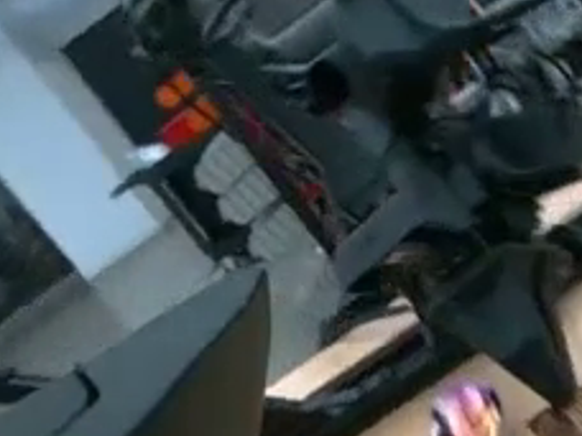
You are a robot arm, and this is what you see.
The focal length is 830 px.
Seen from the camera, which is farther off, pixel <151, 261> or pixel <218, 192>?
pixel <151, 261>
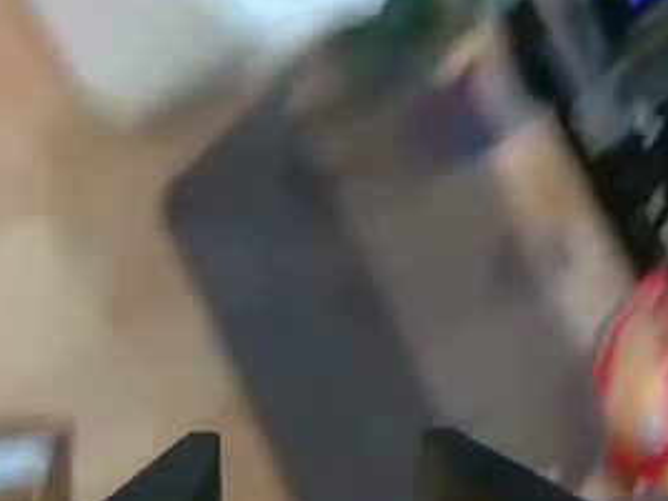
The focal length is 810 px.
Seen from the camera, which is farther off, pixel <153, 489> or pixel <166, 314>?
pixel <166, 314>
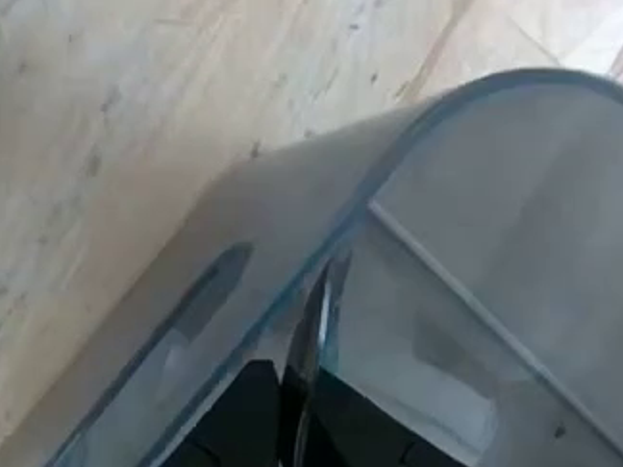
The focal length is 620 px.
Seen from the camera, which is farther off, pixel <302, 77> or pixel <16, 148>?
pixel <302, 77>
